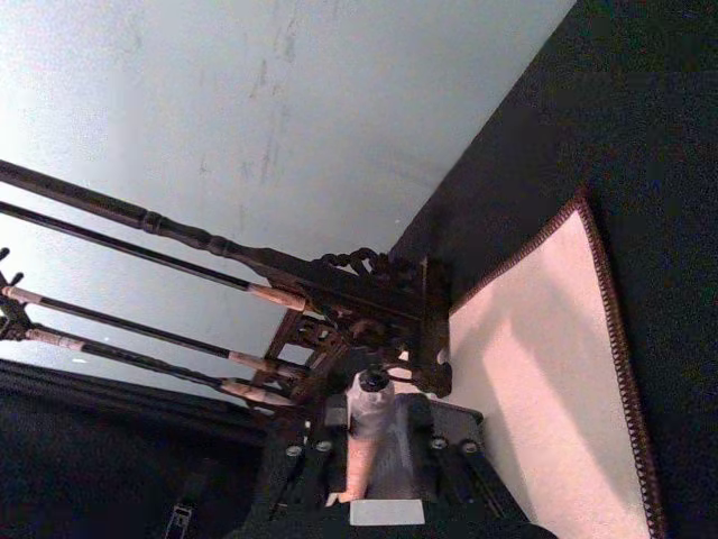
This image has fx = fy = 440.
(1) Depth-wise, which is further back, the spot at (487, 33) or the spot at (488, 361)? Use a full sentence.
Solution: Between the spot at (487, 33) and the spot at (488, 361), the object deeper in the scene is the spot at (487, 33).
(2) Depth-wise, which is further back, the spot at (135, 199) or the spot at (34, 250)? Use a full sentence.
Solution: Between the spot at (135, 199) and the spot at (34, 250), the object deeper in the scene is the spot at (34, 250).
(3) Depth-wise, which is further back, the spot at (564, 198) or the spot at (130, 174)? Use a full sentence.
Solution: Between the spot at (564, 198) and the spot at (130, 174), the object deeper in the scene is the spot at (130, 174).
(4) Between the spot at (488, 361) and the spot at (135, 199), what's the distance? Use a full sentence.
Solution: As the crow flies, the spot at (488, 361) to the spot at (135, 199) is 437 mm.
